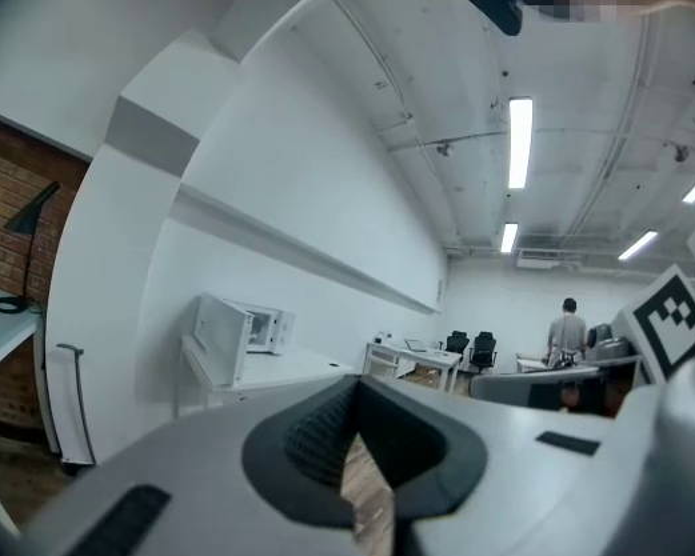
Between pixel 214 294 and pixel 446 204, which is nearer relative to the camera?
pixel 214 294

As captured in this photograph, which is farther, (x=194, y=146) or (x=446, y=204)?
(x=446, y=204)

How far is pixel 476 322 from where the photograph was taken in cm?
413.9

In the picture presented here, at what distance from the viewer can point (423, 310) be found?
386.7 centimetres

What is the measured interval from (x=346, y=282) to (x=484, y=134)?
85.67 inches

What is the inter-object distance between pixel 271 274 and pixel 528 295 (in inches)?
205.56

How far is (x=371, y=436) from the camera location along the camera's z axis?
8.7 centimetres

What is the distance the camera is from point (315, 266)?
5.436ft

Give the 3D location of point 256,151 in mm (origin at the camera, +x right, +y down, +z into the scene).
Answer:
(-530, -726, 1002)

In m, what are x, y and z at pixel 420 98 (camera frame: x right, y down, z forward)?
(0.671, -1.727, 1.459)

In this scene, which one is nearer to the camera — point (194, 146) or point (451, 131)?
point (194, 146)

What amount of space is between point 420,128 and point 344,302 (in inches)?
80.06

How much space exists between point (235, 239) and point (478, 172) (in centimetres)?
285.0

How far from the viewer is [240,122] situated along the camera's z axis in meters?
0.889

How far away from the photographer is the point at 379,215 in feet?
6.835

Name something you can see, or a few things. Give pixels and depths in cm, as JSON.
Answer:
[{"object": "microwave", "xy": [260, 330], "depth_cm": 106.4}]

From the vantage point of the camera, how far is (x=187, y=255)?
92.9 centimetres

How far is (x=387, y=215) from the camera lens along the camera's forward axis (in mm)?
2223
